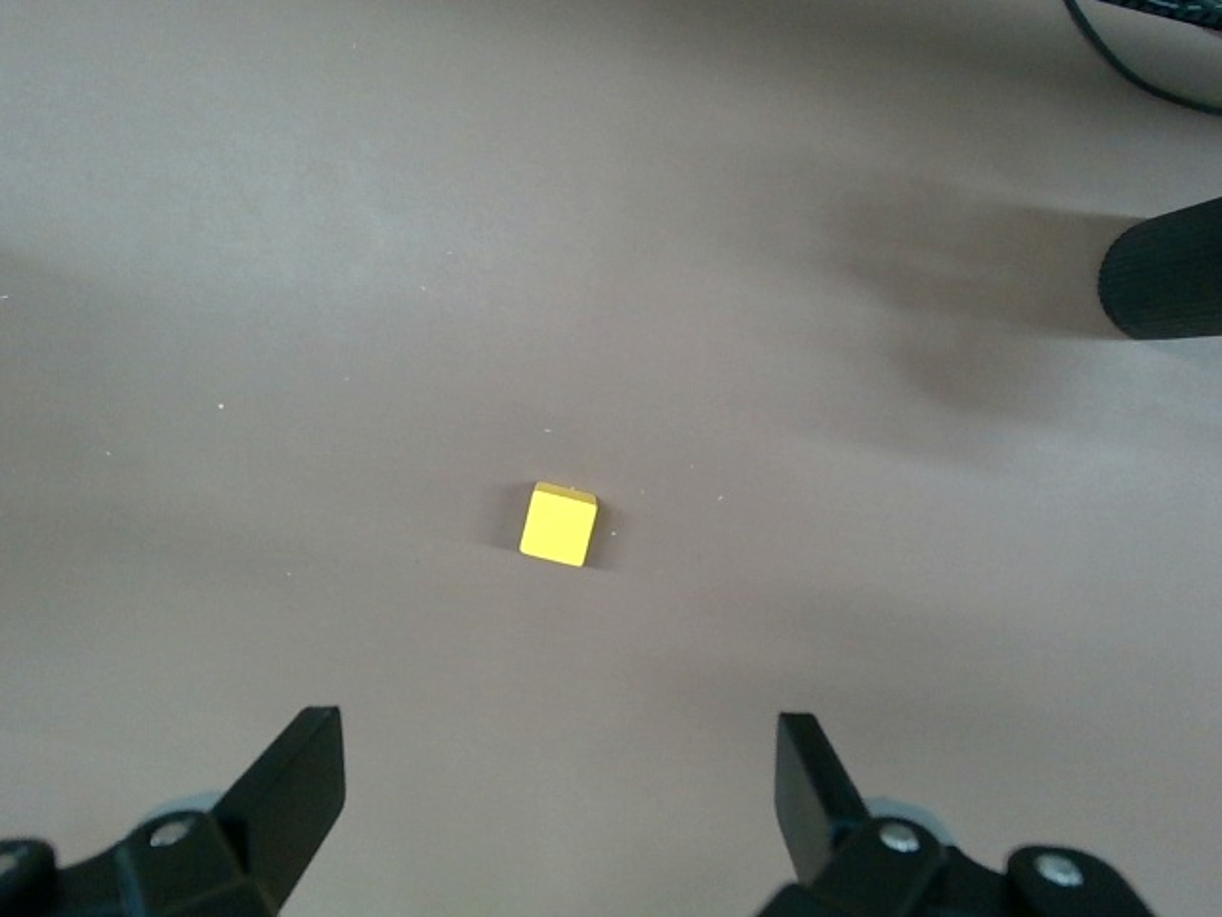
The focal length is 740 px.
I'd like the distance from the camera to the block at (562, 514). 56.1 cm
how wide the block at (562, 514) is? 4.9 cm
